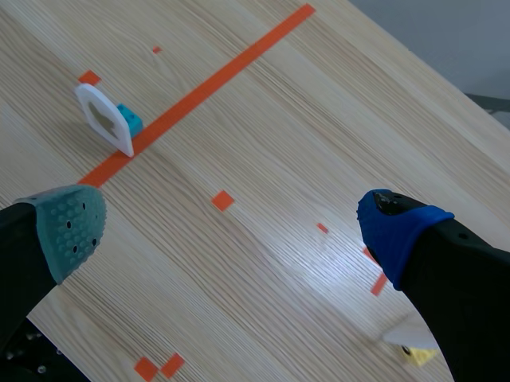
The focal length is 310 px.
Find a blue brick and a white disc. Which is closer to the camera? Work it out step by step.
Blue brick: pixel (135, 123), depth ≈ 33.9 cm
White disc: pixel (105, 118), depth ≈ 30.8 cm
Depths: 30.8 < 33.9
Answer: white disc
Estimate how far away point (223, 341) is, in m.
0.306
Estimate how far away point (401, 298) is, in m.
0.358
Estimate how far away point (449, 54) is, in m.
1.199
